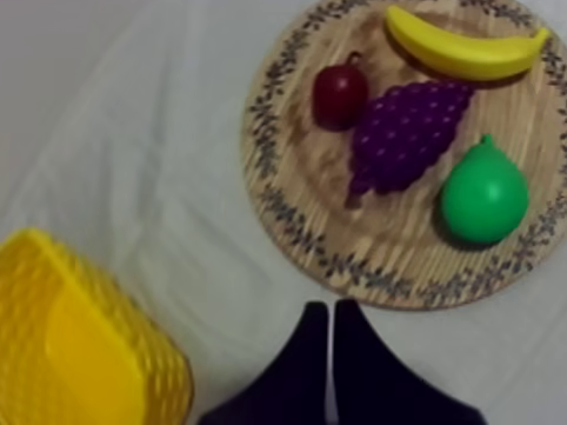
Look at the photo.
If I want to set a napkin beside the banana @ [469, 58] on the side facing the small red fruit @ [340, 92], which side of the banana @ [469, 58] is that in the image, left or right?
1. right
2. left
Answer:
2.
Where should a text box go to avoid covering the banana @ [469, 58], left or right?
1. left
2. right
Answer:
1.
